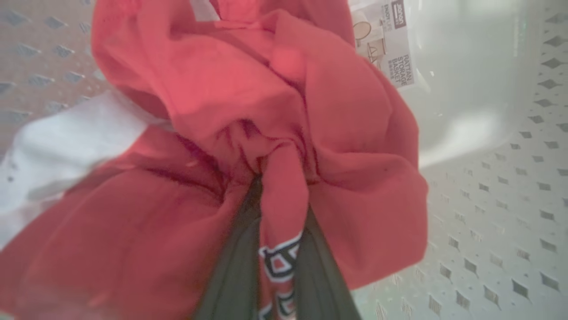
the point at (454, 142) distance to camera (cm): 17.0
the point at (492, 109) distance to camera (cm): 14.8
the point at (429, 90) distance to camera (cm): 16.1
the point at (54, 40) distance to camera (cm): 9.3
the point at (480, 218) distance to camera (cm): 14.1
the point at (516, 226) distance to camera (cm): 12.3
